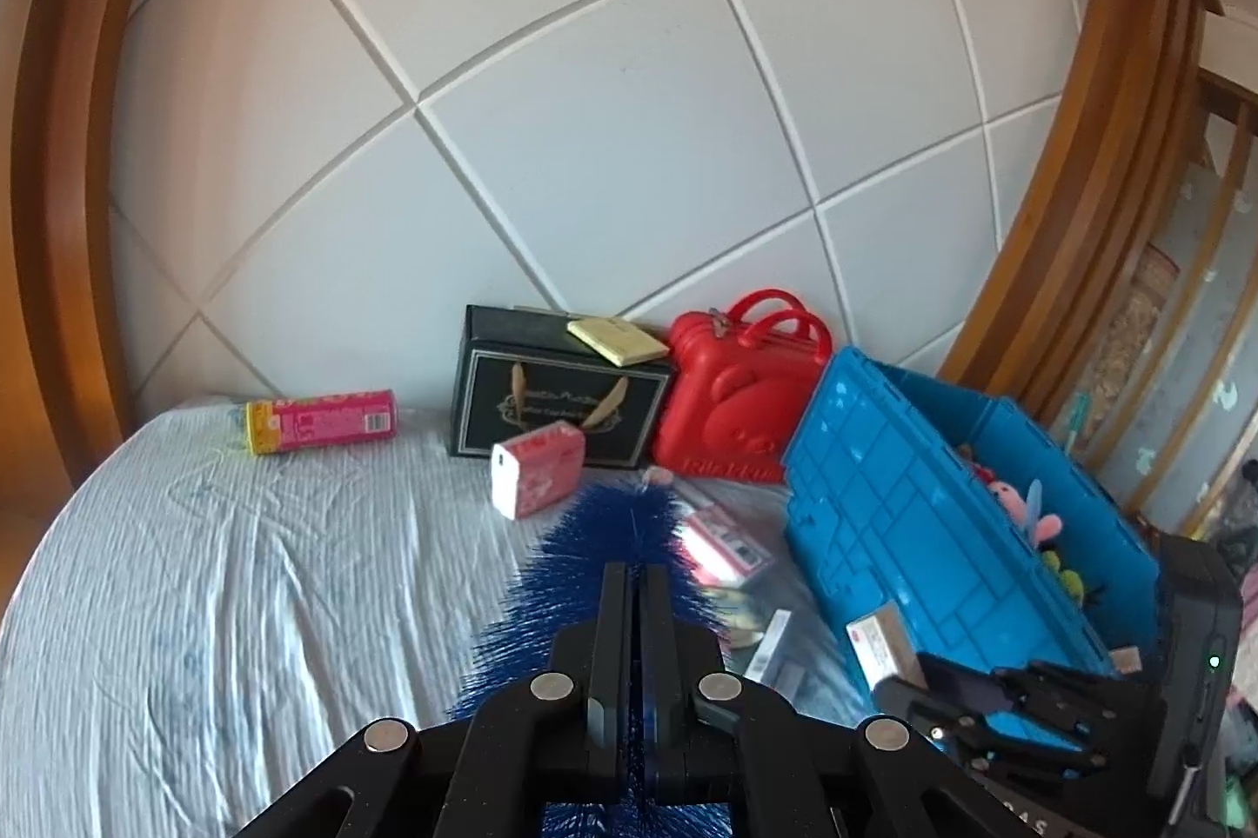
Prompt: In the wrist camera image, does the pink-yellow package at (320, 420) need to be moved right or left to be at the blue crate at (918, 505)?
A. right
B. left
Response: A.

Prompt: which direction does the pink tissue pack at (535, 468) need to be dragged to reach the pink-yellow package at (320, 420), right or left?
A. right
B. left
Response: B.

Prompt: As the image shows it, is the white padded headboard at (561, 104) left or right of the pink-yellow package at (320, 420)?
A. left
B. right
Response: B.

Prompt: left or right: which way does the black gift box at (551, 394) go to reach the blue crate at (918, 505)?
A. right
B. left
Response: A.

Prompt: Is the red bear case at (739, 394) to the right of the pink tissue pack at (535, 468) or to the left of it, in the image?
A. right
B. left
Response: A.

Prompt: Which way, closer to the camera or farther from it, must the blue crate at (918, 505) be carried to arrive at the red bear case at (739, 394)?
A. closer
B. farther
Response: B.

